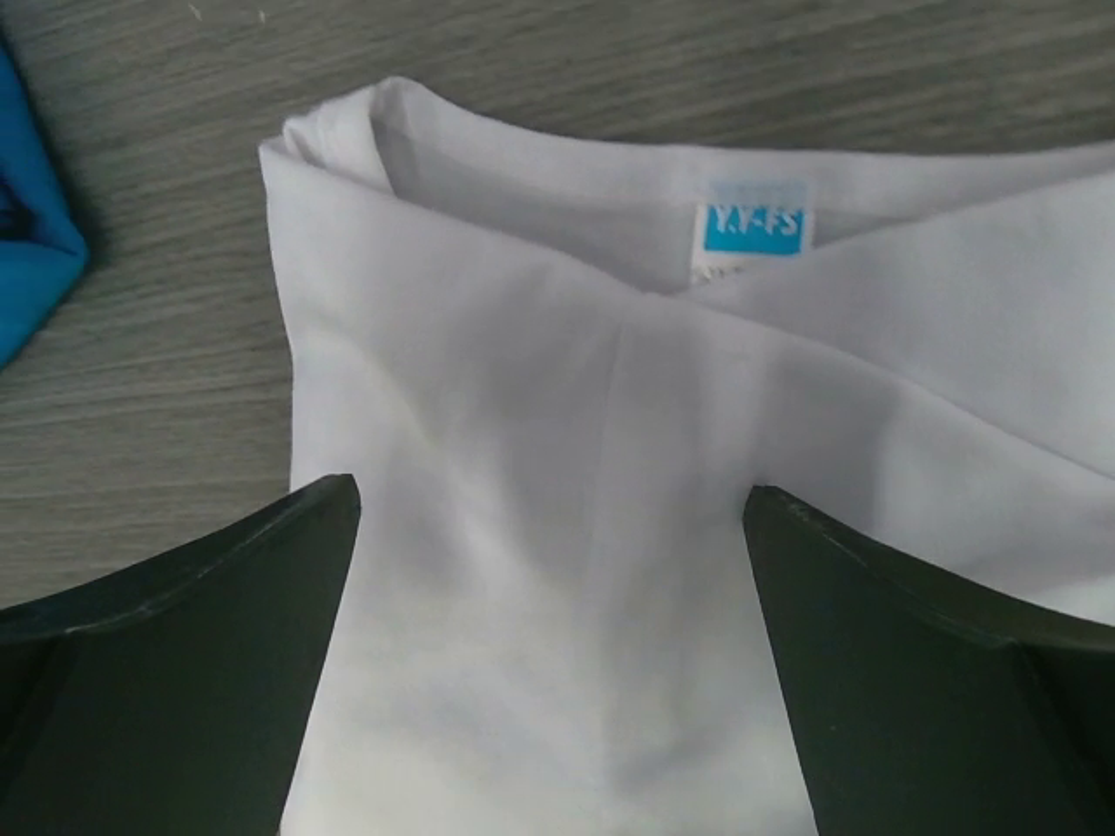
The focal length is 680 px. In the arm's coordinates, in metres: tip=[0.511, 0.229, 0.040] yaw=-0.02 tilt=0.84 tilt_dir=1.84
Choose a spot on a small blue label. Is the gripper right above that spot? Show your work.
Small blue label: pixel (737, 227)
Spot straight below the gripper: (556, 494)
Offset right in the image ≈ 0.039 m
Offset up in the image ≈ 0.060 m
Image right, in the arm's axes = (cos(yaw), sin(yaw)) = (cos(-0.02), sin(-0.02)) = (1.000, -0.020)
Image up, in the arm's axes = (-sin(yaw), cos(yaw)) = (0.020, 1.000)
Move = offset right · image right + offset up · image up = 0.039 · (1.000, -0.020) + 0.060 · (0.020, 1.000) = (0.040, 0.059) m
New position = tip + move = (0.511, 0.229) + (0.040, 0.059) = (0.551, 0.288) m
Length of the move = √(0.040² + 0.059²) = 0.071 m
Lined up (within 0.02 m)? 0.071 ≥ 0.02, so no
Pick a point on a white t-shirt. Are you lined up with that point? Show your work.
White t-shirt: pixel (554, 410)
Spot straight below the gripper: (556, 494)
Offset right in the image ≈ 0.000 m
Offset up in the image ≈ 0.019 m
Image right, in the arm's axes = (cos(yaw), sin(yaw)) = (cos(-0.02), sin(-0.02)) = (1.000, -0.020)
Image up, in the arm's axes = (-sin(yaw), cos(yaw)) = (0.020, 1.000)
Move = offset right · image right + offset up · image up = 0.000 · (1.000, -0.020) + 0.019 · (0.020, 1.000) = (0.000, 0.019) m
New position = tip + move = (0.511, 0.229) + (0.000, 0.019) = (0.511, 0.248) m
Length of the move = √(0.000² + 0.019²) = 0.019 m
Lined up (within 0.02 m)? 0.019 < 0.02, so yes
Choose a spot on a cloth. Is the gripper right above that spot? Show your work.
Cloth: pixel (44, 253)
Spot straight below the gripper: (556, 494)
Offset right in the image ≈ -0.134 m
Offset up in the image ≈ 0.056 m
Image right, in the arm's axes = (cos(yaw), sin(yaw)) = (cos(-0.02), sin(-0.02)) = (1.000, -0.020)
Image up, in the arm's axes = (-sin(yaw), cos(yaw)) = (0.020, 1.000)
Move = offset right · image right + offset up · image up = -0.134 · (1.000, -0.020) + 0.056 · (0.020, 1.000) = (-0.133, 0.059) m
New position = tip + move = (0.511, 0.229) + (-0.133, 0.059) = (0.378, 0.288) m
Length of the move = √((-0.133)² + 0.059²) = 0.145 m
Lined up (within 0.02 m)? 0.145 ≥ 0.02, so no
